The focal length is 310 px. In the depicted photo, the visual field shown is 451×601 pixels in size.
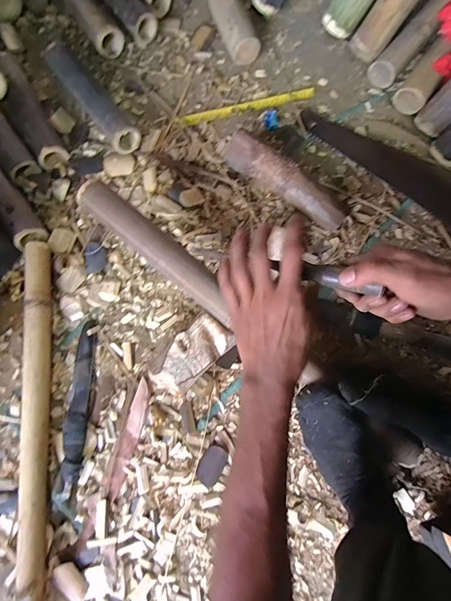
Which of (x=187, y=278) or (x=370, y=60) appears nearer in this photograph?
(x=187, y=278)

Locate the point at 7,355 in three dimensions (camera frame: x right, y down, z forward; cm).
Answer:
(-39.7, 10.0, 56.8)

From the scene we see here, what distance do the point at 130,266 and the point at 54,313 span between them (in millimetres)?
162

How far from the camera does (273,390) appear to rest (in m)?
0.32

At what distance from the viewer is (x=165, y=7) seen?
0.67 m

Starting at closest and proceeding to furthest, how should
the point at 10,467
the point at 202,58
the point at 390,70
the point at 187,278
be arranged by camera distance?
the point at 187,278 < the point at 10,467 < the point at 390,70 < the point at 202,58

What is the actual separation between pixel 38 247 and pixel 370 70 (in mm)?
725

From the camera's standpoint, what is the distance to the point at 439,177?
1.925ft

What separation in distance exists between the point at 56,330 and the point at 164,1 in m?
0.71

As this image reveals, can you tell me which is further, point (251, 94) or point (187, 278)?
point (251, 94)

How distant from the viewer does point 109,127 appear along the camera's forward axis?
578 millimetres

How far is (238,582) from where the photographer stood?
0.25 m

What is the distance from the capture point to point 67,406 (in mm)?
542

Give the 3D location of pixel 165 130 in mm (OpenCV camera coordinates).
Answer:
(-123, -348, 637)

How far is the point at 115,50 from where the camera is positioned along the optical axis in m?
0.65

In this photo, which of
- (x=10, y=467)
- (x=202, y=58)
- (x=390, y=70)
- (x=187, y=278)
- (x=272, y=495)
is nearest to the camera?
(x=272, y=495)

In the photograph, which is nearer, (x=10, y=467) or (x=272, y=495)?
(x=272, y=495)

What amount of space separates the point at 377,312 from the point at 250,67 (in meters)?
0.61

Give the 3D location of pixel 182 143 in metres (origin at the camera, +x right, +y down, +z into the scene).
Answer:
(-0.087, -0.318, 0.628)

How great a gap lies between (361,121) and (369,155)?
7.9cm

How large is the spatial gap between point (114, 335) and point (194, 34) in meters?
0.66

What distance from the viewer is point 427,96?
57.8 cm

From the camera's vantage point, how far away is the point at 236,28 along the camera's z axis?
1.962 ft
